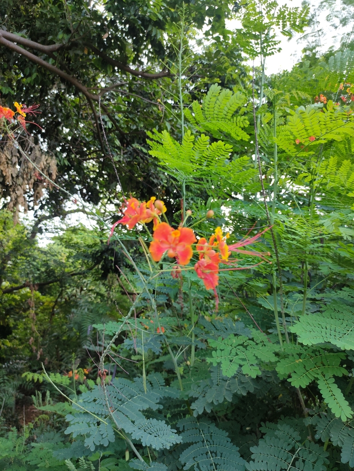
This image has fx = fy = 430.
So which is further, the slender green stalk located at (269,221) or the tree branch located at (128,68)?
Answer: the tree branch
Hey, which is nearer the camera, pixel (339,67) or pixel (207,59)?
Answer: pixel (339,67)
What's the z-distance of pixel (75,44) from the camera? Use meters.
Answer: 2.53m
